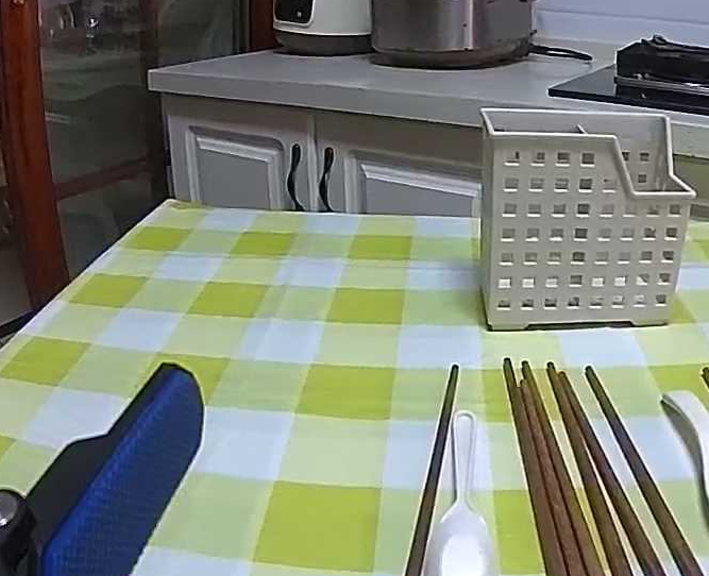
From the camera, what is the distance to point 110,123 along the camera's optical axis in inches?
52.64

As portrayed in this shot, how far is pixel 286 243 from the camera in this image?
63.5 cm

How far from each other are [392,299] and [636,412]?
0.718 ft

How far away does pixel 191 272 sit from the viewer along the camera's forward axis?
0.581 m

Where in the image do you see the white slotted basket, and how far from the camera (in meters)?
[585, 220], 0.427 meters

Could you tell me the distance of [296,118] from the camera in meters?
1.041

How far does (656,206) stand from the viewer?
0.417 m

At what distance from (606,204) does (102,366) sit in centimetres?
36.9

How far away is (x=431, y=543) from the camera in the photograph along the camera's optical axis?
0.281m

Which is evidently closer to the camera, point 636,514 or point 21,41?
point 636,514

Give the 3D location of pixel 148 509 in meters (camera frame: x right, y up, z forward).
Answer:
(-0.035, -0.037, 0.101)

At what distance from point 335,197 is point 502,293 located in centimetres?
63.5

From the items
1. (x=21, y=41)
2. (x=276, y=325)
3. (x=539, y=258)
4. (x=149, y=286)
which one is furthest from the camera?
(x=21, y=41)

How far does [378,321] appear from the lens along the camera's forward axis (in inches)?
19.53

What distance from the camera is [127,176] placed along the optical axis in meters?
1.423

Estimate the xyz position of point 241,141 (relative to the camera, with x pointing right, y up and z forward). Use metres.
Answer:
(-0.205, 0.253, 1.143)

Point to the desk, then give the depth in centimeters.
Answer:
(287,294), 54.0 centimeters

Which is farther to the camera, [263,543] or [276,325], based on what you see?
[276,325]

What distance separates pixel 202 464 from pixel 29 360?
7.32 inches
